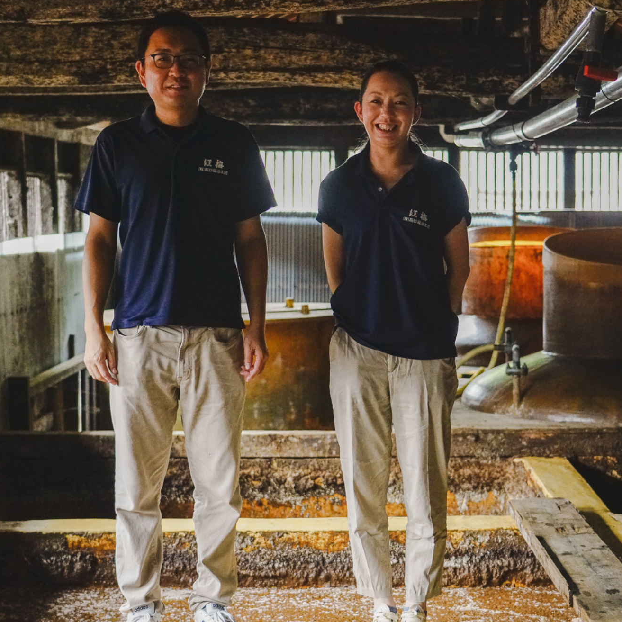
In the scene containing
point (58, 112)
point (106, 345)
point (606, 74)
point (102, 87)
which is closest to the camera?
point (106, 345)

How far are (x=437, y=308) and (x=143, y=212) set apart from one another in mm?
980

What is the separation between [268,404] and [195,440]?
150 inches

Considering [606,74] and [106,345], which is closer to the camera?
[106,345]

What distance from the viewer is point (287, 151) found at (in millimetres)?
11801

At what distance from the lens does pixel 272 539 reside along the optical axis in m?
4.31

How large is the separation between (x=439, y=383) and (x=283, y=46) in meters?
3.49

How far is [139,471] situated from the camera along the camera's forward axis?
8.20ft

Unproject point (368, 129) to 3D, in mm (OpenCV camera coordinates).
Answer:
(185, -582, 2557)

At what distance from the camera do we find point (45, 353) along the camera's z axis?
31.1 feet

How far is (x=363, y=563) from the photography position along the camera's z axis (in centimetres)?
262

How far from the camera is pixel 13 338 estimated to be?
27.6ft

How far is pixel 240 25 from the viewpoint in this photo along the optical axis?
529 cm

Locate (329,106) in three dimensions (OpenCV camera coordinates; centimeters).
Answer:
(19, -204, 795)

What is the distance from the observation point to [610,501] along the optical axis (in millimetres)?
5464

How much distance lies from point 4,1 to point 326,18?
3.00 meters

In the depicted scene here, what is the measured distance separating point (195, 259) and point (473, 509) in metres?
3.76

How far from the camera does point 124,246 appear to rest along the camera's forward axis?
2.56 meters

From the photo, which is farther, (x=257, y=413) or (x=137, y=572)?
(x=257, y=413)

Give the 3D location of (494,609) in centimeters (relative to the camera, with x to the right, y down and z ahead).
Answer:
(96, 156, 422)

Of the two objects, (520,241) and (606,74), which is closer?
(606,74)

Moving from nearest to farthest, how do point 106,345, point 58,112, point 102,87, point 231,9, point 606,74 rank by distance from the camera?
point 106,345, point 606,74, point 231,9, point 102,87, point 58,112

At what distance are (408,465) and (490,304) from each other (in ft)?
19.4
